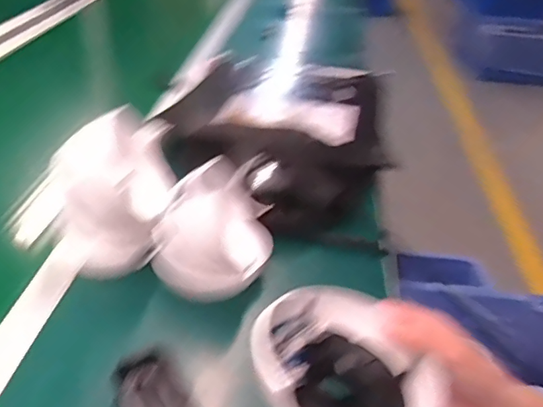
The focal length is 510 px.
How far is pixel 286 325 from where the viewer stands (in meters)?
0.356

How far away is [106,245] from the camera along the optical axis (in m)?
0.538

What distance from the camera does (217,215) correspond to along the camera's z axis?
1.664 ft

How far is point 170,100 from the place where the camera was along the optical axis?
1.021 metres

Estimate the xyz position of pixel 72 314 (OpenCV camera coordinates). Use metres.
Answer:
(-0.202, 0.113, 0.508)

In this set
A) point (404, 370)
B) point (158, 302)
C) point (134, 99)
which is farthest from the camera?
point (134, 99)

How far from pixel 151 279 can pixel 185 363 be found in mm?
94

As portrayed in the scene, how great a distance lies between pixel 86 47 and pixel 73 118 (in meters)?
0.260

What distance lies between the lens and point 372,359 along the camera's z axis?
0.367 meters

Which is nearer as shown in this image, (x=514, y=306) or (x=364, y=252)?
(x=364, y=252)

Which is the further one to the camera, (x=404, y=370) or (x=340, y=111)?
(x=340, y=111)

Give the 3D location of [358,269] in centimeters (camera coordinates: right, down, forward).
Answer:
(10.3, 7.9, 61.4)

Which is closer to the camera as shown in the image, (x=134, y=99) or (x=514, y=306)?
(x=514, y=306)

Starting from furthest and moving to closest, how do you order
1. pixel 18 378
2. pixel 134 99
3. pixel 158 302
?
pixel 134 99, pixel 158 302, pixel 18 378

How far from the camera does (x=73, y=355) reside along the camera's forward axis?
49.9 cm

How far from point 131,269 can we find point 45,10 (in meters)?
1.272

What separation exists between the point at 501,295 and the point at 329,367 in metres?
0.594

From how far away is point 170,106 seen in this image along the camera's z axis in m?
1.028

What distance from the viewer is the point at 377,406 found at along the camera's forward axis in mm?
334

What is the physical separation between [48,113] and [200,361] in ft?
4.855

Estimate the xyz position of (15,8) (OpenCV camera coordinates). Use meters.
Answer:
(-0.871, -0.665, 1.732)

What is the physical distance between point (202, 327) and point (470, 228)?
122.7 cm

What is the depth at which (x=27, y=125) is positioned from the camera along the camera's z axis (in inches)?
67.80
